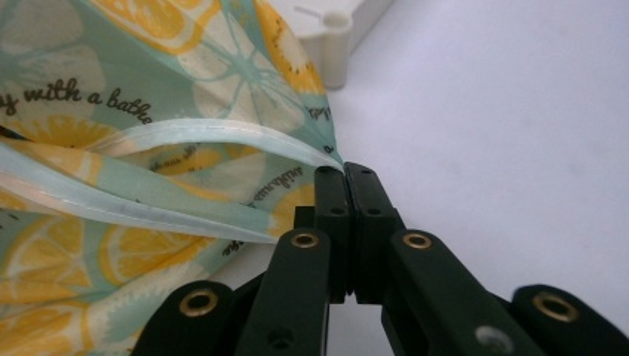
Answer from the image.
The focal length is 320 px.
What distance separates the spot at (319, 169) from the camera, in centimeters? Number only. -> 10.1
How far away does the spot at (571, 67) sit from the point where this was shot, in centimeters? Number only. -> 18.9
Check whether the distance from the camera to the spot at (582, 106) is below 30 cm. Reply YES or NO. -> YES
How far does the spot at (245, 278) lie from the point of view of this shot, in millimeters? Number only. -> 115
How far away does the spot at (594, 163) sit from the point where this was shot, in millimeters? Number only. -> 154
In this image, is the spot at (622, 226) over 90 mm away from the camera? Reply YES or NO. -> YES
